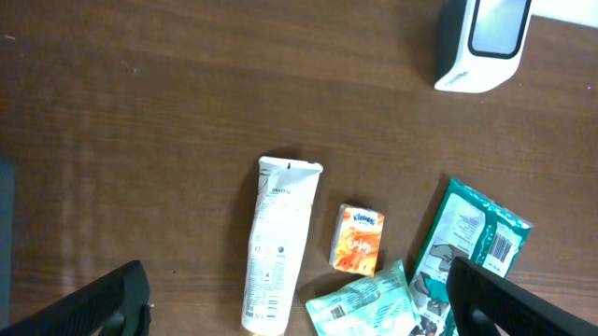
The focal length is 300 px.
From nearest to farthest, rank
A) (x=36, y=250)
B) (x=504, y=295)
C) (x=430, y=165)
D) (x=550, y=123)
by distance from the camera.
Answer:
1. (x=504, y=295)
2. (x=36, y=250)
3. (x=430, y=165)
4. (x=550, y=123)

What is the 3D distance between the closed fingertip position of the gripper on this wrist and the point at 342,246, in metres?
0.27

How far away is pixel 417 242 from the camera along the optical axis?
0.40 meters

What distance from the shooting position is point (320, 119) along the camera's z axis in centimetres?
38.6

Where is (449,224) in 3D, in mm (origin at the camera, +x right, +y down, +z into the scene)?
(193, 72, 390)

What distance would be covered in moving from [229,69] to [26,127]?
0.740ft

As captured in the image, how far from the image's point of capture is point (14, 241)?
312 millimetres

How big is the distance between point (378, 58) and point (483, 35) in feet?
0.40

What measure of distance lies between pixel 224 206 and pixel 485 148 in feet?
1.21

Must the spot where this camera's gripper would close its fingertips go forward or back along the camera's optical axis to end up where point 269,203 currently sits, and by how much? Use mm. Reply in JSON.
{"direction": "forward", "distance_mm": 239}

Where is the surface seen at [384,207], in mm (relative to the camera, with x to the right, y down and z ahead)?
(110, 51, 394)

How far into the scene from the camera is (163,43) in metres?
0.36

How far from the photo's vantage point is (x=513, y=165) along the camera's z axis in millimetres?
437

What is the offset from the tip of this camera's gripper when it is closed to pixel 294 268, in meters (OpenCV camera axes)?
(-0.005, 0.076, 0.238)

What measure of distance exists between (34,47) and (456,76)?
1.612ft

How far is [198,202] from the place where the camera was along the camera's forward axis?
13.80 inches

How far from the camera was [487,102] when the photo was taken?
43.7cm

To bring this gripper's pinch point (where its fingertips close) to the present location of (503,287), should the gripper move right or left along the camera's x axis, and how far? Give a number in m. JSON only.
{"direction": "right", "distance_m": 0.050}

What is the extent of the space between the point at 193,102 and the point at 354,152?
8.14 inches

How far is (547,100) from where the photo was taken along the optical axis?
1.502 feet

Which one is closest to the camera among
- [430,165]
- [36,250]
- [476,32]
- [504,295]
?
[504,295]

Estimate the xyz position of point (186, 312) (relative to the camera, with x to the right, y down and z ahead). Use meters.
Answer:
(-0.128, 0.162, 0.339)

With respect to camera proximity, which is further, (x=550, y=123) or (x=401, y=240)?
(x=550, y=123)

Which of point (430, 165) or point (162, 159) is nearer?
point (162, 159)

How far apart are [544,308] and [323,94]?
1.142 ft

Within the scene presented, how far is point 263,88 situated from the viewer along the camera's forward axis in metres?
0.38

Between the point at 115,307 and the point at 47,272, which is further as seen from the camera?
the point at 47,272
